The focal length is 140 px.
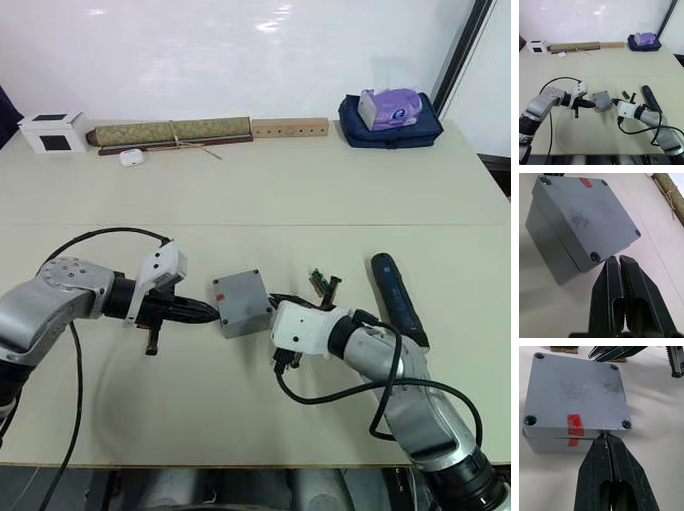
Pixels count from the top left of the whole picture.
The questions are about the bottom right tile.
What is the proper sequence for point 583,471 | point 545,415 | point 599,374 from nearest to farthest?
1. point 583,471
2. point 545,415
3. point 599,374

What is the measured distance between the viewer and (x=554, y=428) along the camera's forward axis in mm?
86

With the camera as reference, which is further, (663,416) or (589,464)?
(663,416)

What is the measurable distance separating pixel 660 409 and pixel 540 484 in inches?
7.41

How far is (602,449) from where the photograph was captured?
0.08m

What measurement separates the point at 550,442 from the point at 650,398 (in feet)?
0.56

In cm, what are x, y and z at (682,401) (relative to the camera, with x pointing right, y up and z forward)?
(13.7, 4.5, 23.5)

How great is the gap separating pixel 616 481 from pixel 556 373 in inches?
3.71

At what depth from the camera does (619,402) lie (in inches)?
4.37

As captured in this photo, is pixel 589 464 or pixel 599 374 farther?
pixel 599 374

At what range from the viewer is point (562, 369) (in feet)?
0.37

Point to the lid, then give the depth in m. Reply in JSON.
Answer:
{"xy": [576, 397], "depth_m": 0.101}

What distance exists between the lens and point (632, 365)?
9.64 inches

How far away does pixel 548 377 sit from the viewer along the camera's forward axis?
0.340ft

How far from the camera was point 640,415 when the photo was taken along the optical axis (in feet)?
0.63

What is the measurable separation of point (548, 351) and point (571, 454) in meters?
0.17

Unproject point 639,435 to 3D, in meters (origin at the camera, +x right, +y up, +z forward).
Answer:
(0.048, -0.008, 0.175)

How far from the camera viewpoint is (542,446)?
110 millimetres
